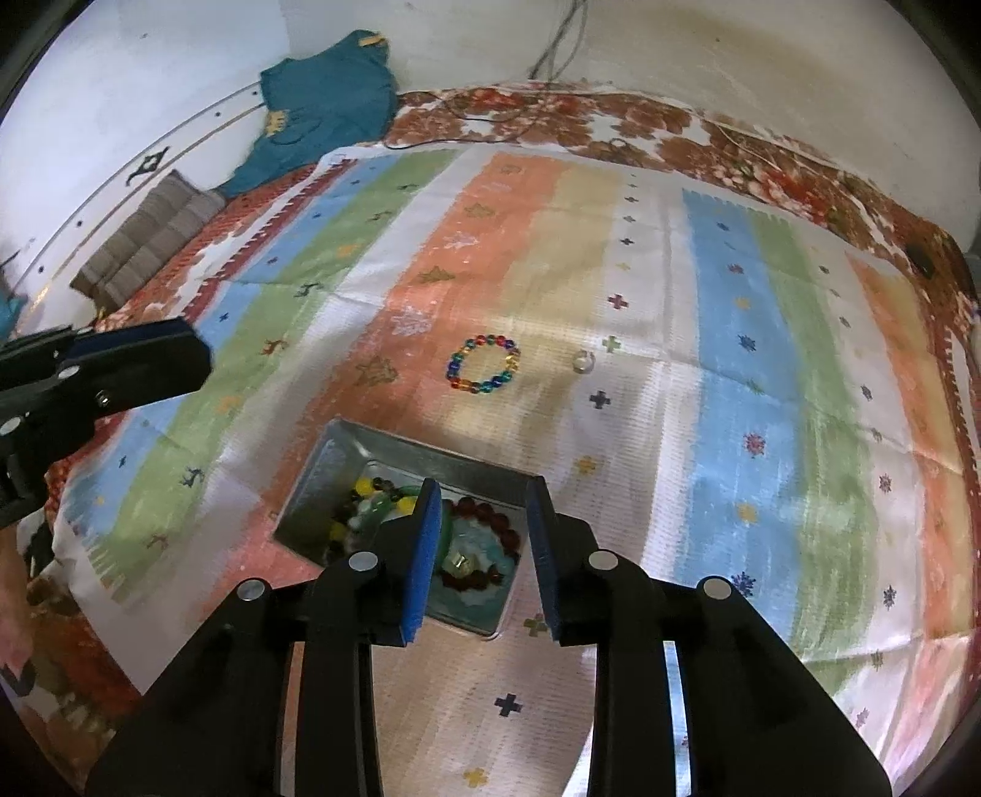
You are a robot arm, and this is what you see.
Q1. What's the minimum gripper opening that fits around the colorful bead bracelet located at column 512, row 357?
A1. 0.061 meters

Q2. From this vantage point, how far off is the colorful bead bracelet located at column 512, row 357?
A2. 0.320 meters

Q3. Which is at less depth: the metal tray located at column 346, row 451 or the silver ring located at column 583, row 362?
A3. the metal tray

